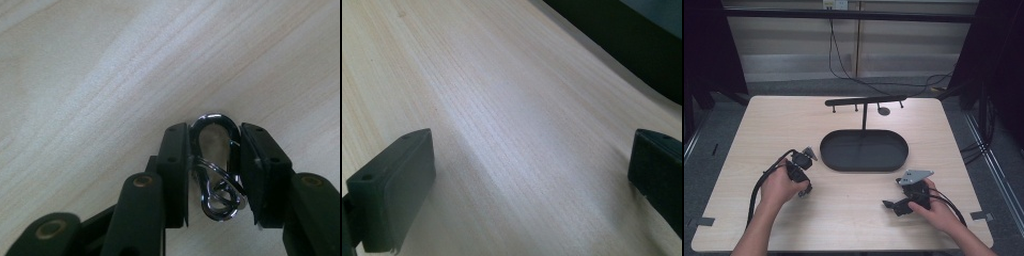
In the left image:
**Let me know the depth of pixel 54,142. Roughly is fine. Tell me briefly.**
113 millimetres, roughly.

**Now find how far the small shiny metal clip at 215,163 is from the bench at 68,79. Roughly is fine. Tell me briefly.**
About 73 millimetres, straight-line.

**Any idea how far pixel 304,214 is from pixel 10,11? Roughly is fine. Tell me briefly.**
132 millimetres or so.

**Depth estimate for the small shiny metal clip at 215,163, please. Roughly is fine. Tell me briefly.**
Maybe 95 millimetres.

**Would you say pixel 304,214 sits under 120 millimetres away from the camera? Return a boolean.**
True

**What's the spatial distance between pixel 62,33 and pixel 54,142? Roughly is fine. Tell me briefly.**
Just about 48 millimetres.

